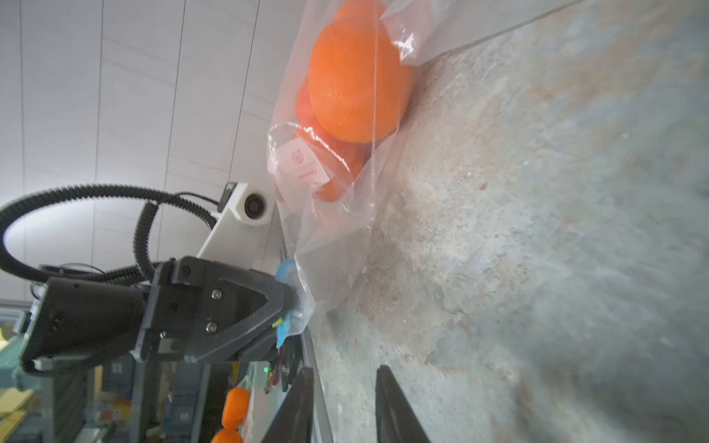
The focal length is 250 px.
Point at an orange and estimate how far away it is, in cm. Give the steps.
Pixel: (360, 83)
Endpoints: (309, 69), (410, 91)
Apparent size = sqrt((410 - 309)**2 + (91 - 69)**2) = 103 px
Actual size ~ 7.5 cm
Distance = focal length * actual size / apparent size = 250 * 7.5 / 103 = 18.2 cm
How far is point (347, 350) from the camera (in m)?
0.222
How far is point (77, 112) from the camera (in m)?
0.508
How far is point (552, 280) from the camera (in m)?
0.086
